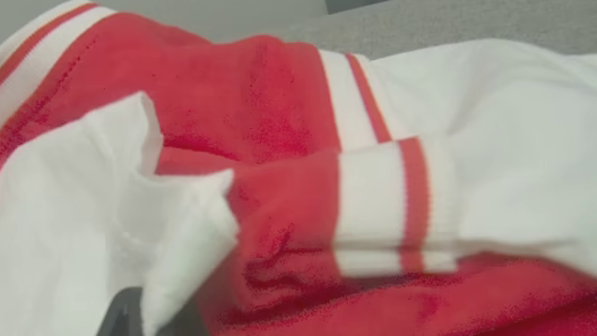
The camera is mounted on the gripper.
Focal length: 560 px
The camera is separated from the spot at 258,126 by 16 cm.
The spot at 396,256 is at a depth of 10 cm.
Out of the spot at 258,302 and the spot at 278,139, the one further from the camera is the spot at 278,139.
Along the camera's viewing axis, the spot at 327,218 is 10 cm out.
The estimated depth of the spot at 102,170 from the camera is 12 cm.
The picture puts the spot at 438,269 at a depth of 11 cm.
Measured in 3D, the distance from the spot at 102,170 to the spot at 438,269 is 7 cm.
